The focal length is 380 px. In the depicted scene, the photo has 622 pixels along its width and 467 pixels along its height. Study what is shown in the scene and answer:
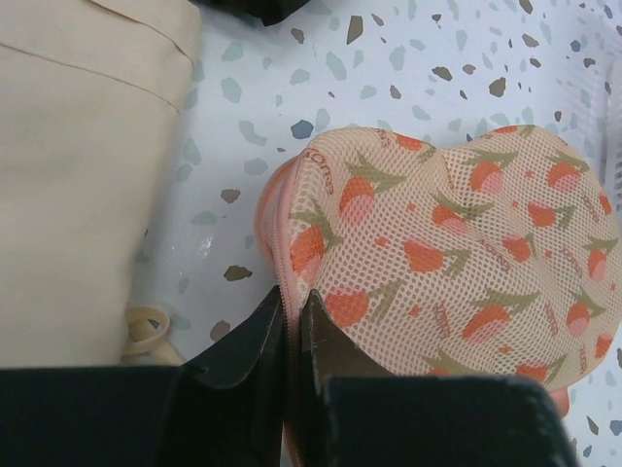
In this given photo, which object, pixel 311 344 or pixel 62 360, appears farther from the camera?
pixel 62 360

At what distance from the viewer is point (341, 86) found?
25.5 centimetres

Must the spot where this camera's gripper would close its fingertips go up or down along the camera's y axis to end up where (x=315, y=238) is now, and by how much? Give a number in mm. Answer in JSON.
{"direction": "up", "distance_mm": 24}

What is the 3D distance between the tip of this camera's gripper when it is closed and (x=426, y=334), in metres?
0.069

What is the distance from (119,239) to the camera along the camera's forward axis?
0.153 meters

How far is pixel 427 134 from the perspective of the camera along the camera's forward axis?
27.8 centimetres

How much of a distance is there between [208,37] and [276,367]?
0.213 meters

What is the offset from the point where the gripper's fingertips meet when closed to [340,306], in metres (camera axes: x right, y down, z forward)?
(0.018, 0.005, 0.012)

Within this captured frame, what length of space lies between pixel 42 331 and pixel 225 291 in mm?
87

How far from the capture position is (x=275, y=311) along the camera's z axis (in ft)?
0.378

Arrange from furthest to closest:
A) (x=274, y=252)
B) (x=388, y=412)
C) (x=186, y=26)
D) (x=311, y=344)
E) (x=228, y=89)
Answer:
(x=228, y=89), (x=186, y=26), (x=274, y=252), (x=311, y=344), (x=388, y=412)

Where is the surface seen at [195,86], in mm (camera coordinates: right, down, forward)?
(-70, -87, 217)

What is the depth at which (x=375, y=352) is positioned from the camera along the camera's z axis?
16.5 centimetres

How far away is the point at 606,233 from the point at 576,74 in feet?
0.625

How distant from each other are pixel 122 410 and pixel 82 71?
0.566 ft

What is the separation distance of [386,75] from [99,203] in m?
0.209

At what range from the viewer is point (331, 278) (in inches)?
6.35

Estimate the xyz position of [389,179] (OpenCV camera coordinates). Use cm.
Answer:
(3.5, -2.8, 18.7)

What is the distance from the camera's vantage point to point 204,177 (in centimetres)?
21.2

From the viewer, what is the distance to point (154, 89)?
0.570 feet

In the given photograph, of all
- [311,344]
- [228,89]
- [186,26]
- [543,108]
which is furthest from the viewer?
[543,108]

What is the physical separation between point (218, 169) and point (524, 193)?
190mm

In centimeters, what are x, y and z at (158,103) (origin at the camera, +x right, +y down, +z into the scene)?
(-7.3, -6.2, 17.4)

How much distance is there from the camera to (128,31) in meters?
0.170

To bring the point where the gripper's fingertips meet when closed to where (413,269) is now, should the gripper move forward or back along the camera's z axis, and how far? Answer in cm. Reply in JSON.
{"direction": "forward", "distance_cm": 3.0}

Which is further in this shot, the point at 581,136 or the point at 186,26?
the point at 581,136

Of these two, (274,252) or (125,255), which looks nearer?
(274,252)
